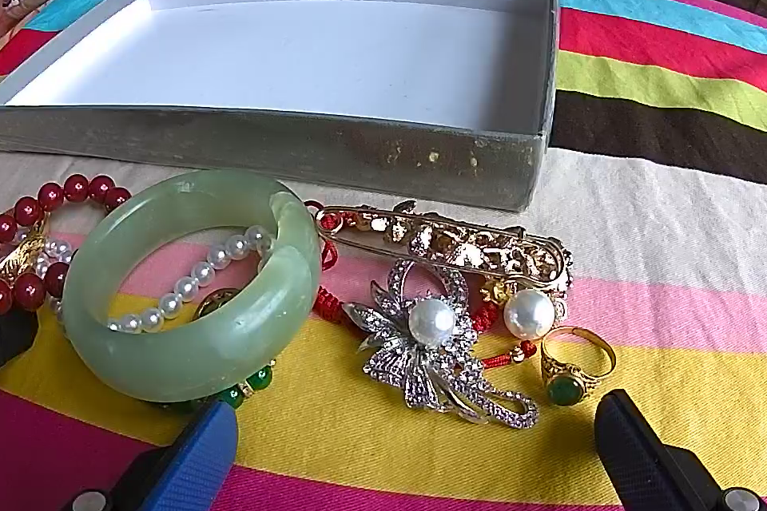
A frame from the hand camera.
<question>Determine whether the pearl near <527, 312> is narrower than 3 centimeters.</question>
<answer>Yes.</answer>
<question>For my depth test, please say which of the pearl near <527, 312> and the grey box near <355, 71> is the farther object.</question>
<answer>Farther: the grey box</answer>
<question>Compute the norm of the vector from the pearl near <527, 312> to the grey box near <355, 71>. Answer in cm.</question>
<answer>About 14.7 centimeters apart.</answer>
